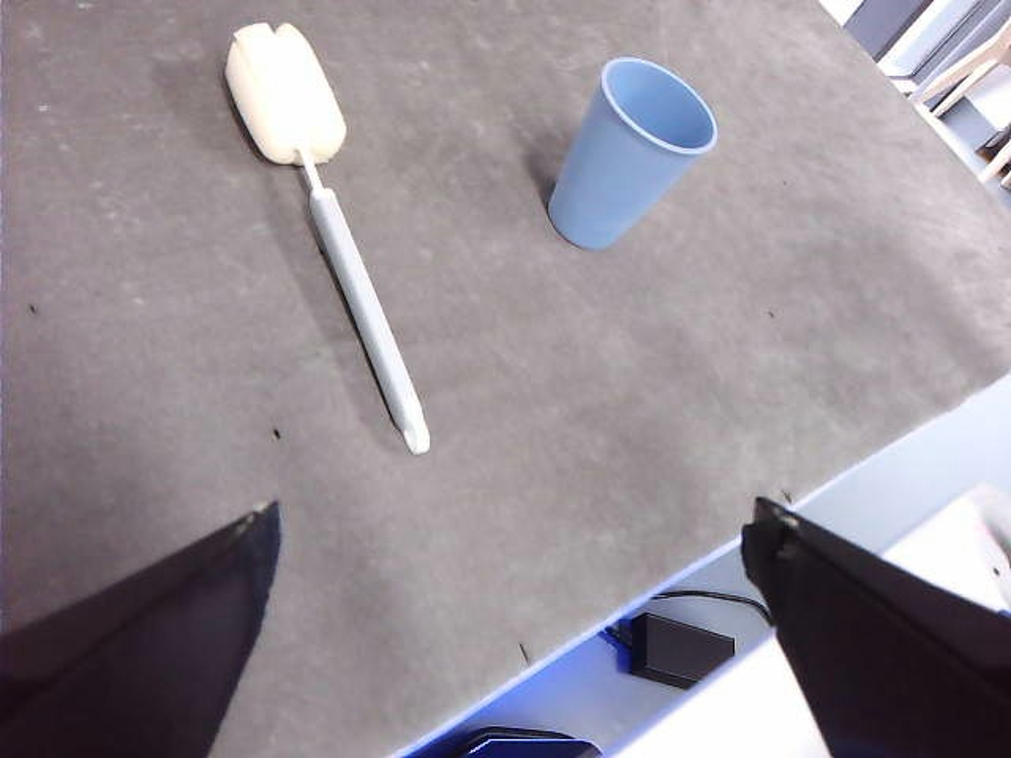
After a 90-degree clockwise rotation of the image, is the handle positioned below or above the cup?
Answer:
above
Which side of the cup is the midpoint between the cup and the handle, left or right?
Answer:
left
